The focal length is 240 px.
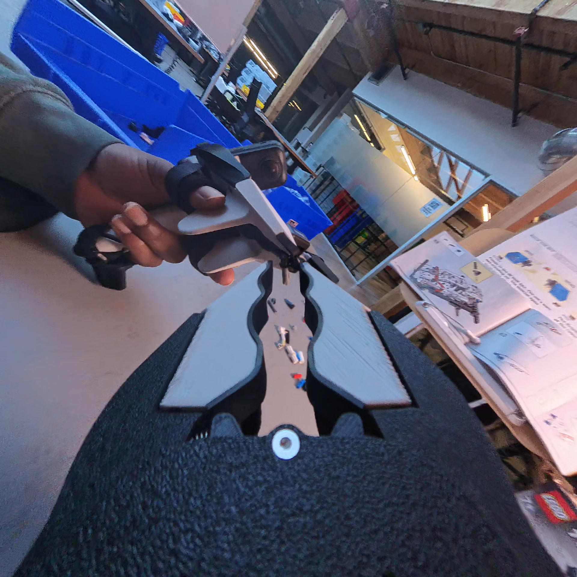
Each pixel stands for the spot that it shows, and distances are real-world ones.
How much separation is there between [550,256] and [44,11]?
803 mm

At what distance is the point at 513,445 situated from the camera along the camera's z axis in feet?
4.28

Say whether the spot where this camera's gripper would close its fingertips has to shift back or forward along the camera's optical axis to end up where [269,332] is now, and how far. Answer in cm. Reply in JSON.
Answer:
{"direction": "forward", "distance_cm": 18.4}

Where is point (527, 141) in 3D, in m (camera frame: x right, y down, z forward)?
(3.181, -1.956, 3.225)

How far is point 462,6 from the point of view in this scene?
2885 millimetres

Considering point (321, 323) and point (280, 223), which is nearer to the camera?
point (321, 323)

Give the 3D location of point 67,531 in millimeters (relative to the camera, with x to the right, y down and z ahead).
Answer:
(-39, 43, 43)

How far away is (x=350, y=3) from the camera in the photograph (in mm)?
4235

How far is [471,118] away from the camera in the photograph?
3742 mm

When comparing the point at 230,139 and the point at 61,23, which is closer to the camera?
the point at 61,23

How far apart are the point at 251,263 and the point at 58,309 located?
0.29 meters

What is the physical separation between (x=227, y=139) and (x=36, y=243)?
18.07 inches

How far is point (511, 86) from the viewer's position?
3459 millimetres

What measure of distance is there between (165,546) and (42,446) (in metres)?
0.15

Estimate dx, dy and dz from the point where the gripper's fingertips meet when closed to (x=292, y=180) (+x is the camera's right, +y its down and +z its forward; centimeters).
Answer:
(1.5, -35.2, 67.1)

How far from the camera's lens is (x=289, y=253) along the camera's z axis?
14.6cm

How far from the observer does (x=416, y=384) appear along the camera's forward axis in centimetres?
6.9

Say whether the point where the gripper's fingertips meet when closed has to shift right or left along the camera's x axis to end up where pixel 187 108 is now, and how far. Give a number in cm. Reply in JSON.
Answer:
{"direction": "left", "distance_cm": 22.2}

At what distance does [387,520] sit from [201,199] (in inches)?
6.68

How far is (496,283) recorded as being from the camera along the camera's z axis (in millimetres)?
415

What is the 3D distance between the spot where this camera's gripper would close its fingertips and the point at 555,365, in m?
0.44

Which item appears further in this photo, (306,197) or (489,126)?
(489,126)

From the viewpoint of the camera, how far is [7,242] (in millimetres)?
179

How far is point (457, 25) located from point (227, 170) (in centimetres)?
556.6

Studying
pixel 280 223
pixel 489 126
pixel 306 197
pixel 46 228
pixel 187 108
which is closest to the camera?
pixel 280 223

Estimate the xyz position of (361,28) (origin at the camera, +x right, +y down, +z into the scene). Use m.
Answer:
(1.373, -4.901, 4.562)

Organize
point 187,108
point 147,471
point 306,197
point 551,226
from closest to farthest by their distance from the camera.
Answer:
1. point 147,471
2. point 551,226
3. point 187,108
4. point 306,197
